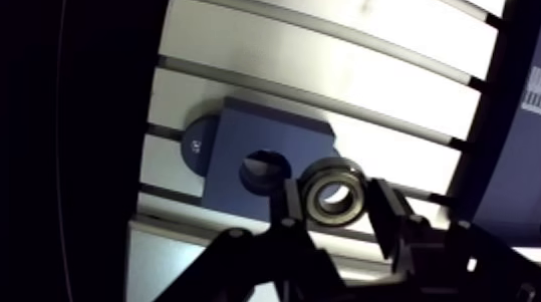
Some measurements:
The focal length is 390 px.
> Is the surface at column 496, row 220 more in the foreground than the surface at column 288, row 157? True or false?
False.
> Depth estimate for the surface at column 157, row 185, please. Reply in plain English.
The distance between the lens and the surface at column 157, row 185 is 285 millimeters.
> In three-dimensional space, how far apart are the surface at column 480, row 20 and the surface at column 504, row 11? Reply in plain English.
Between the surface at column 480, row 20 and the surface at column 504, row 11, the distance is 24 millimeters.
